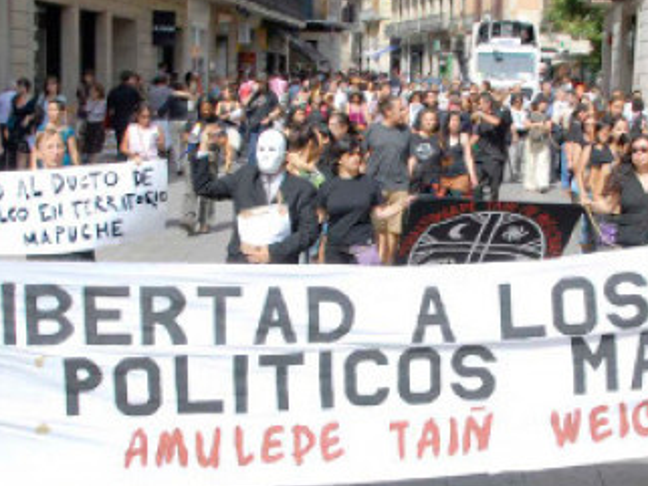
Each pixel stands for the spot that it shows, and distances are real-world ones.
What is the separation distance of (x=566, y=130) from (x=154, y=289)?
53.0 feet

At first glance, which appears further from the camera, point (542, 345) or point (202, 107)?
point (202, 107)

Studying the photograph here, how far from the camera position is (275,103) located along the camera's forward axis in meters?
18.8

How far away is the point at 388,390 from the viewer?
15.6 feet

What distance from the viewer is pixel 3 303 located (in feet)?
15.6

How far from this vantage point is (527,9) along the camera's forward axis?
206 ft

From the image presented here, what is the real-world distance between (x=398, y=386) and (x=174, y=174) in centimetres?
1736

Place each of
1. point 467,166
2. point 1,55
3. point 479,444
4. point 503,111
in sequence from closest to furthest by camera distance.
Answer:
point 479,444 → point 467,166 → point 503,111 → point 1,55

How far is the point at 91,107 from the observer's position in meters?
21.5

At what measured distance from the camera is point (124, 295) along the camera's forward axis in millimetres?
4792

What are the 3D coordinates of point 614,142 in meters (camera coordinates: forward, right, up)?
(12.63, 3.07, 1.07)

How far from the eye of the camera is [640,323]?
15.7ft

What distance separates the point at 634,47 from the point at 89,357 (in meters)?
30.8

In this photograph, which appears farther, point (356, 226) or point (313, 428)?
point (356, 226)

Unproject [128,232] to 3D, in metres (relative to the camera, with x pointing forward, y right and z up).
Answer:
(7.45, -1.16, 0.06)

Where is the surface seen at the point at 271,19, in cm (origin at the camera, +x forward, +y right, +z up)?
(5330, -221, 967)

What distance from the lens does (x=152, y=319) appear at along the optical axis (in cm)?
479

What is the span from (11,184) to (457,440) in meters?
3.46

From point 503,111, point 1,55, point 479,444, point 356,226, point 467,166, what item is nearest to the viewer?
point 479,444

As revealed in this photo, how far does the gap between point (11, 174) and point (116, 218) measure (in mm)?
660

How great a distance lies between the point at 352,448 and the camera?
188 inches

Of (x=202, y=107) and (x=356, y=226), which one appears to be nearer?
(x=356, y=226)

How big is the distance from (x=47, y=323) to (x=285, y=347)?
2.97ft
